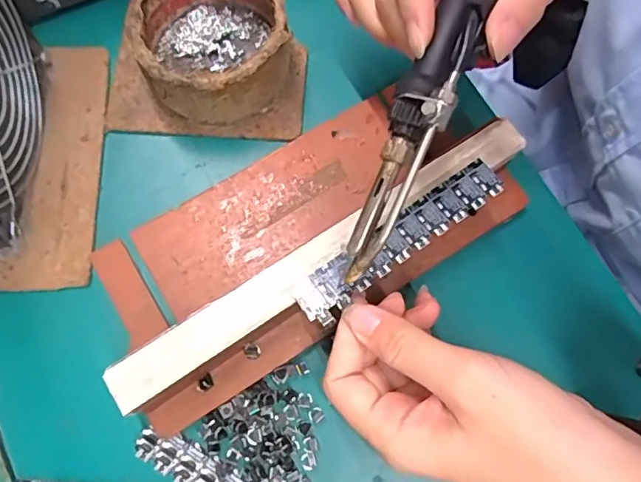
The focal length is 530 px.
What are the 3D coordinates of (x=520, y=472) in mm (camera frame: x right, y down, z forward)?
(69, 80, 184)

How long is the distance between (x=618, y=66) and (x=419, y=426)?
0.623 feet

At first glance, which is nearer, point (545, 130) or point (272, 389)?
point (272, 389)

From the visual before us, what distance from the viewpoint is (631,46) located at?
0.241 metres

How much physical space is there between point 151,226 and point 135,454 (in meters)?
0.111

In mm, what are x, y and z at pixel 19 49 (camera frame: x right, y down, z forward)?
(-154, -98, 272)

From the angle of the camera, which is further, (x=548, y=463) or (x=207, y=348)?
(x=207, y=348)

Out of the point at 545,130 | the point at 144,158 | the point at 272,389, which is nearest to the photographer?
the point at 272,389

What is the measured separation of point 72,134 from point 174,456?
18.1 cm

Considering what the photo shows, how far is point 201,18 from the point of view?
0.306 meters

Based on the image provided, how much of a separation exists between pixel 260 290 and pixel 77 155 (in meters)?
0.139

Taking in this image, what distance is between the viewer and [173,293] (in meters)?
0.266

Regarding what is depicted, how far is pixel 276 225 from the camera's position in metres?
0.278

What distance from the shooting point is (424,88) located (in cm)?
21.5

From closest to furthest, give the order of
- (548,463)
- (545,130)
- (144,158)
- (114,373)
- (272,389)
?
(548,463) < (114,373) < (272,389) < (144,158) < (545,130)

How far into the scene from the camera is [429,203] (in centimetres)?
24.6

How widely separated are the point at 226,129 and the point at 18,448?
7.44 inches

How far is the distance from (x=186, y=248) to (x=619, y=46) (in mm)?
230

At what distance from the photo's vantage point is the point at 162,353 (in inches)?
8.87

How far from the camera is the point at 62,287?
273 mm

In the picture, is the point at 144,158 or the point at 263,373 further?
the point at 144,158

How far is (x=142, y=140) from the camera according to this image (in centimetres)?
29.9

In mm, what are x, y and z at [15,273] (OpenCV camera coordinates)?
(-157, 17, 273)
